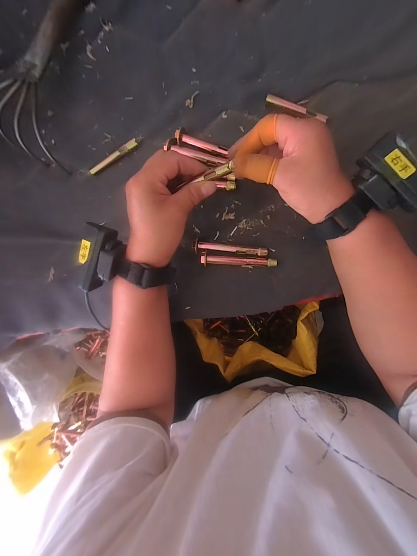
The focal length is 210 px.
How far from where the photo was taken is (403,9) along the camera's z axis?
0.25 metres

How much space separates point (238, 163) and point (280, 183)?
0.05m

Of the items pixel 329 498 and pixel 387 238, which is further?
pixel 387 238

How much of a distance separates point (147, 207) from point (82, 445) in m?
0.27

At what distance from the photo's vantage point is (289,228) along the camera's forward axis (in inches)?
11.16

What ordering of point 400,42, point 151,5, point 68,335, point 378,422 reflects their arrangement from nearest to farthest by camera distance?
point 378,422, point 400,42, point 151,5, point 68,335

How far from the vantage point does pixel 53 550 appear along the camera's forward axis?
0.15 metres

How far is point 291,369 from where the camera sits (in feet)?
1.23

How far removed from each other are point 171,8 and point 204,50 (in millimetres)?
71

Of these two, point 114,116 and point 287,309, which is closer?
point 114,116

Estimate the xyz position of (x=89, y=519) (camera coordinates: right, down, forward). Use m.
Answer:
(-0.094, 0.190, 0.162)

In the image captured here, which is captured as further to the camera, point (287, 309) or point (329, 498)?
point (287, 309)

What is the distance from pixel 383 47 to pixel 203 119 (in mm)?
237

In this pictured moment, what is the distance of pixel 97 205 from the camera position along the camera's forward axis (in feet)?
1.06

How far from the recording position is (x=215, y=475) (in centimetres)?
18.9

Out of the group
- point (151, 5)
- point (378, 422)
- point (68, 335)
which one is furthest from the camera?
point (68, 335)

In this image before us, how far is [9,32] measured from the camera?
319 mm

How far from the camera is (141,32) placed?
0.952 feet

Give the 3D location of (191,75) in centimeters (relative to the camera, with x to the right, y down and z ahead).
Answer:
(-2.3, -28.0, 28.6)

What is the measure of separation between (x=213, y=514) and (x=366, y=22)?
550 mm

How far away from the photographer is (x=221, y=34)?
0.28 metres

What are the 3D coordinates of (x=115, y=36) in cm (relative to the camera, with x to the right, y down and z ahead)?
(-13.2, -34.2, 29.3)

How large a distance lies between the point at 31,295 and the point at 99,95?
0.32 m
